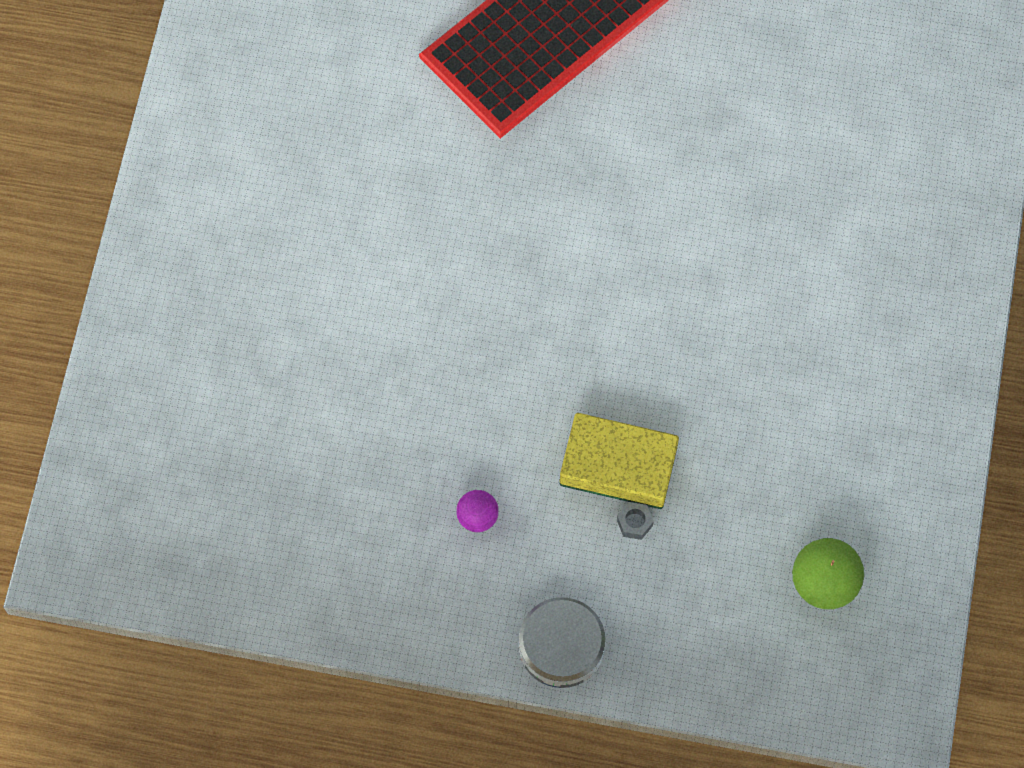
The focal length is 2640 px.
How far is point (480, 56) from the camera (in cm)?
283.2
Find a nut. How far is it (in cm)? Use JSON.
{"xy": [639, 511], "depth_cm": 265.7}
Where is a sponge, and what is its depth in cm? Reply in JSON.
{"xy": [618, 460], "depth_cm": 265.1}
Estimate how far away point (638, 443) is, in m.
2.657
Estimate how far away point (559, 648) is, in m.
2.583
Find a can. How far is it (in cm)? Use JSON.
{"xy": [561, 642], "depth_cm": 258.5}
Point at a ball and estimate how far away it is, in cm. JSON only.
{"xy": [477, 511], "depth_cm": 262.5}
